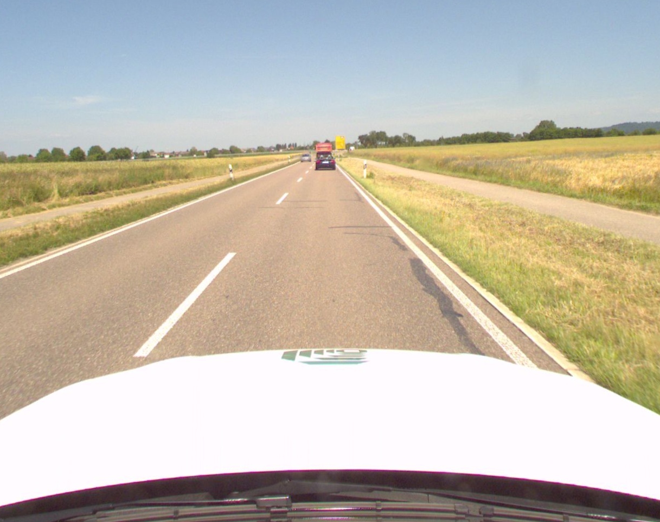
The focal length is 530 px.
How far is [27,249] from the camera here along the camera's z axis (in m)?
8.48

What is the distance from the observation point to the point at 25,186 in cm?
2030

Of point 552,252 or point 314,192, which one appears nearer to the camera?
point 552,252

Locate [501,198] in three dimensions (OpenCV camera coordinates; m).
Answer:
(5.56, -2.02, 17.08)

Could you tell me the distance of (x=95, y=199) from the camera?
22860mm

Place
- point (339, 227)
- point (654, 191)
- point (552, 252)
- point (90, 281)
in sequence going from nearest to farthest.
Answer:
1. point (90, 281)
2. point (552, 252)
3. point (339, 227)
4. point (654, 191)

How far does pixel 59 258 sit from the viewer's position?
314 inches

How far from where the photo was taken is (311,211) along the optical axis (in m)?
13.7

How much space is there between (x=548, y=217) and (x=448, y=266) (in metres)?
5.79

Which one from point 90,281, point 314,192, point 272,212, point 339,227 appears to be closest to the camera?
point 90,281

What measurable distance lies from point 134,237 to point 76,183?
16209mm

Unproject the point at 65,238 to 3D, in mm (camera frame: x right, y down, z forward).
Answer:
(-4883, -425, 9715)

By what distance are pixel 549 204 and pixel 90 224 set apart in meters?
12.1

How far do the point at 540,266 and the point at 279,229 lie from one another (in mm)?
5371

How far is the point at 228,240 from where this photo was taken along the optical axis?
9371 millimetres

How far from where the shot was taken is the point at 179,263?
7.46m

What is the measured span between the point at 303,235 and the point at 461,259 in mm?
3447

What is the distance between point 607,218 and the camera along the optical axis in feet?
39.3

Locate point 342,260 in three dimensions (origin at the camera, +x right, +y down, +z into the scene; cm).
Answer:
(17, -3, 747)

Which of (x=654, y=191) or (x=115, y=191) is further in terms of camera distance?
(x=115, y=191)

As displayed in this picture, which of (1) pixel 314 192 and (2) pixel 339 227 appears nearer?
(2) pixel 339 227

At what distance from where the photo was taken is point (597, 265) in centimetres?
722

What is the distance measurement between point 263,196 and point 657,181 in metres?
12.3
